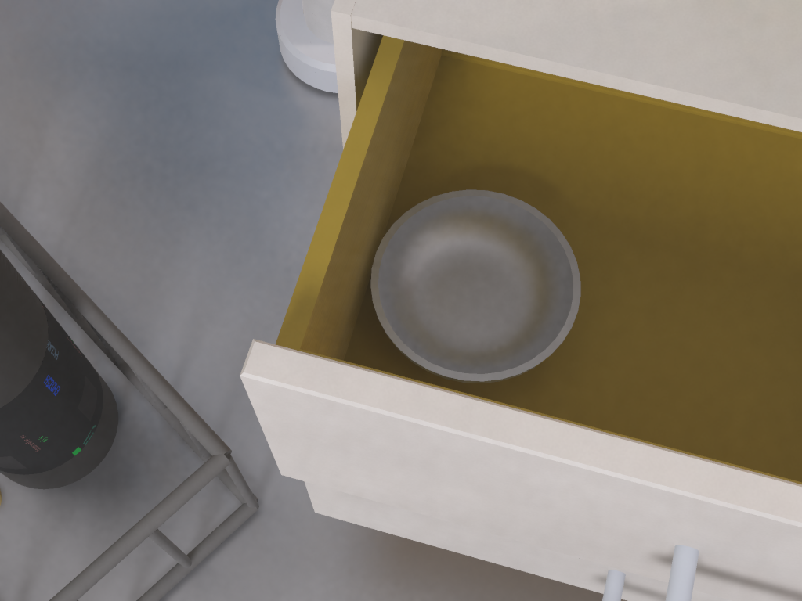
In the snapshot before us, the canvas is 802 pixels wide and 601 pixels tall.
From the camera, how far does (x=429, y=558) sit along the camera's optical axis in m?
0.673

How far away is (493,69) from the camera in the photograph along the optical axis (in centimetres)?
49.2

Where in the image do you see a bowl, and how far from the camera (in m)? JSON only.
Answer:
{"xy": [475, 286], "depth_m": 0.444}

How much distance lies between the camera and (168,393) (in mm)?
578

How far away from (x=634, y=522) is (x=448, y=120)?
219 millimetres

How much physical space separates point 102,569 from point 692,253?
1.093ft

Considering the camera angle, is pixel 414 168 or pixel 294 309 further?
pixel 414 168

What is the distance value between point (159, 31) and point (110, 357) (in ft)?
0.914

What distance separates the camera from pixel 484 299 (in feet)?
1.448

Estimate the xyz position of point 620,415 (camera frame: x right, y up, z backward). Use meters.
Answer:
(0.089, -0.047, -0.426)

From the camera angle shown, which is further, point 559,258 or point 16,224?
point 16,224

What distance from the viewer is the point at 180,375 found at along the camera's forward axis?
2.364 feet

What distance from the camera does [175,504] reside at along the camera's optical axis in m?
0.554

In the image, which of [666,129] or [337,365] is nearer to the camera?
[337,365]

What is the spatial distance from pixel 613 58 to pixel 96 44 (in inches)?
23.30

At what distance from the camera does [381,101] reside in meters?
0.370

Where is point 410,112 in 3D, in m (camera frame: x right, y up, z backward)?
(0.004, 0.079, -0.443)

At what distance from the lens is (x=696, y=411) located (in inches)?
16.80
